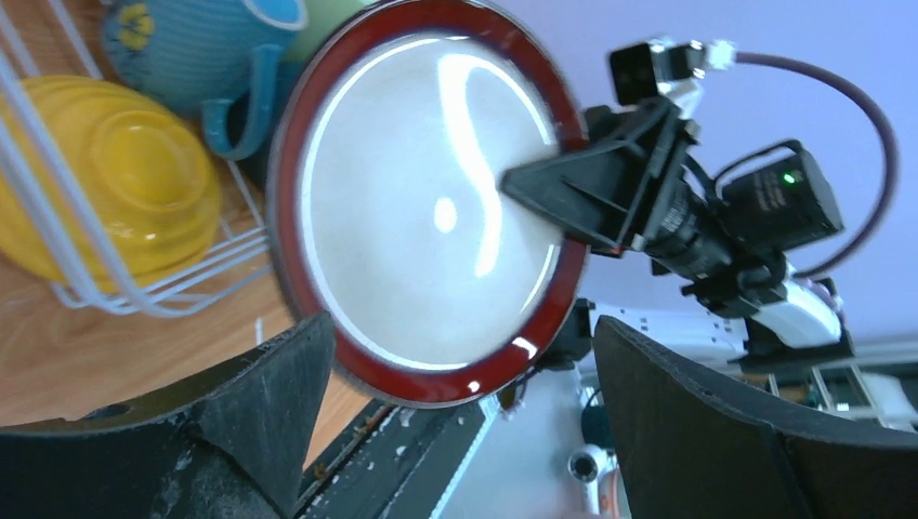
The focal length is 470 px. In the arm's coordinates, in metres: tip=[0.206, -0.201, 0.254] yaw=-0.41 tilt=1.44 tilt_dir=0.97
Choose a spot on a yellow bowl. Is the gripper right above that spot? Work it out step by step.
Yellow bowl: at (132, 150)
Going straight down, the gripper lands at: (118, 391)
Error right in the picture: about -0.056 m (measured in the arm's xy plane; from this camera angle, the point appears right of the landing spot)
Error up in the picture: about 0.104 m
Picture right, in the arm's axes = (cos(yaw), sin(yaw)) = (cos(-0.41), sin(-0.41)) = (0.917, -0.399)
Picture up, in the arm's axes = (-sin(yaw), cos(yaw)) = (0.399, 0.917)
Move = error right * picture right + error up * picture up = -0.056 * (0.917, -0.399) + 0.104 * (0.399, 0.917) = (-0.010, 0.118) m
Target = tip + move = (0.206, -0.201) + (-0.010, 0.118) = (0.196, -0.083) m
Distance to move = sqrt((-0.010)^2 + 0.118^2) = 0.118 m
Lined up (within 0.02 m)? 0.118 >= 0.02, so no
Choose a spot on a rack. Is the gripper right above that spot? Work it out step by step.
Rack: at (186, 292)
Going straight down, the gripper lands at: (118, 391)
Error right in the picture: about 0.022 m
Error up in the picture: about 0.070 m
Picture right, in the arm's axes = (cos(yaw), sin(yaw)) = (cos(-0.41), sin(-0.41)) = (0.917, -0.399)
Picture up, in the arm's axes = (-sin(yaw), cos(yaw)) = (0.399, 0.917)
Move = error right * picture right + error up * picture up = 0.022 * (0.917, -0.399) + 0.070 * (0.399, 0.917) = (0.048, 0.055) m
Target = tip + move = (0.206, -0.201) + (0.048, 0.055) = (0.254, -0.146) m
Distance to move = sqrt(0.048^2 + 0.055^2) = 0.073 m
Lined up (within 0.02 m)? 0.073 >= 0.02, so no
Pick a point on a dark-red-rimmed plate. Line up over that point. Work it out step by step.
Dark-red-rimmed plate: at (431, 105)
Going straight down, the gripper lands at: (118, 391)
Error right in the picture: about 0.014 m
Error up in the picture: about 0.117 m
Picture right, in the arm's axes = (cos(yaw), sin(yaw)) = (cos(-0.41), sin(-0.41)) = (0.917, -0.399)
Picture up, in the arm's axes = (-sin(yaw), cos(yaw)) = (0.399, 0.917)
Move = error right * picture right + error up * picture up = 0.014 * (0.917, -0.399) + 0.117 * (0.399, 0.917) = (0.060, 0.102) m
Target = tip + move = (0.206, -0.201) + (0.060, 0.102) = (0.266, -0.099) m
Distance to move = sqrt(0.060^2 + 0.102^2) = 0.118 m
Lined up already (within 0.02 m)? 0.118 >= 0.02, so no
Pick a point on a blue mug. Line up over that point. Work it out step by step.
Blue mug: at (196, 51)
Going straight down, the gripper lands at: (118, 391)
Error right in the picture: about -0.049 m (measured in the arm's xy plane; from this camera angle, the point appears right of the landing spot)
Error up in the picture: about 0.176 m
Picture right, in the arm's axes = (cos(yaw), sin(yaw)) = (cos(-0.41), sin(-0.41)) = (0.917, -0.399)
Picture up, in the arm's axes = (-sin(yaw), cos(yaw)) = (0.399, 0.917)
Move = error right * picture right + error up * picture up = -0.049 * (0.917, -0.399) + 0.176 * (0.399, 0.917) = (0.025, 0.181) m
Target = tip + move = (0.206, -0.201) + (0.025, 0.181) = (0.231, -0.020) m
Distance to move = sqrt(0.025^2 + 0.181^2) = 0.183 m
Lined up already (within 0.02 m)? 0.183 >= 0.02, so no
